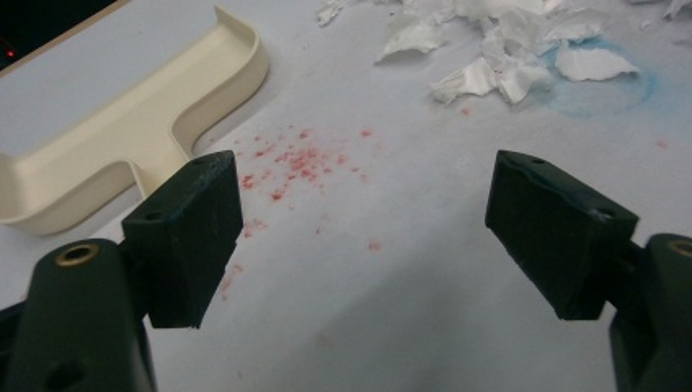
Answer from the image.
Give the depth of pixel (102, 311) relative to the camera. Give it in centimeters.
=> 5.6 centimeters.
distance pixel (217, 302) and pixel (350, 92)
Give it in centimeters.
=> 12.0 centimeters.
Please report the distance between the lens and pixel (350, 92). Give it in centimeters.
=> 18.7 centimeters.
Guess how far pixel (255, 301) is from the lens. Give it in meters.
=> 0.136 meters.
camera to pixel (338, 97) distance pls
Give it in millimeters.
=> 187 millimeters.
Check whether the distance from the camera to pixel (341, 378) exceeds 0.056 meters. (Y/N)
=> Y.
